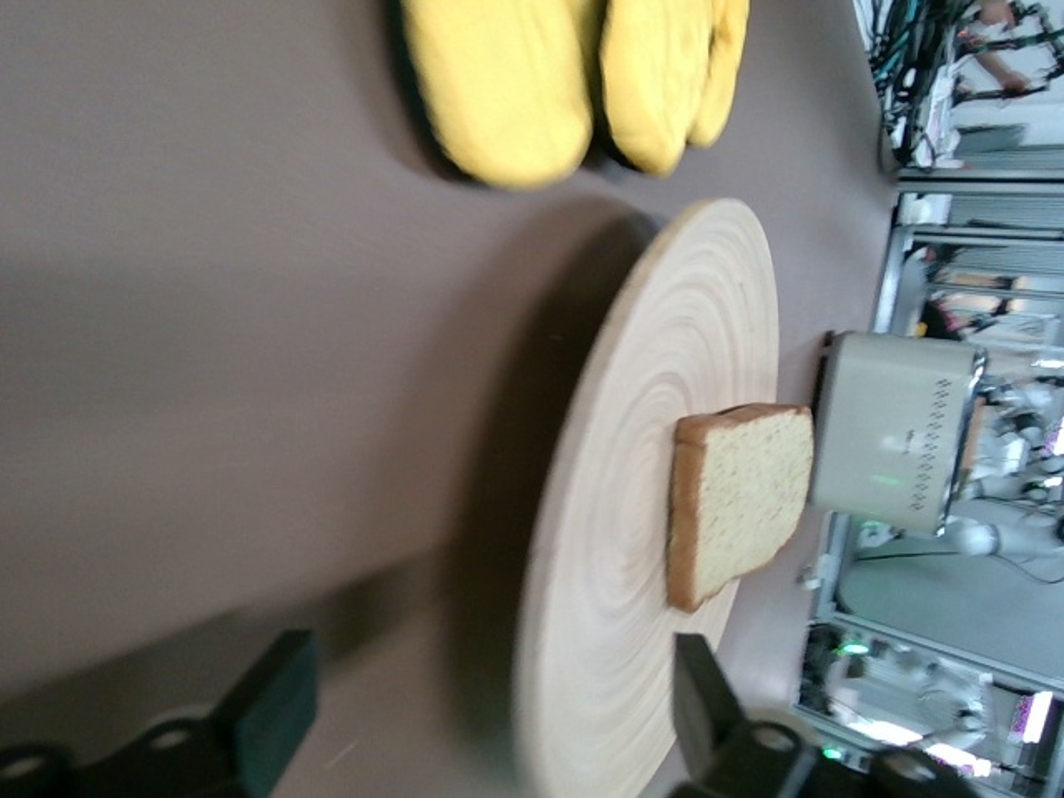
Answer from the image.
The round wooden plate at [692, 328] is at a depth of 303 millimeters.
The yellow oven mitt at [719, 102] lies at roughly 286 millimeters from the camera.
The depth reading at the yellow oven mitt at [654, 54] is 205 millimeters.
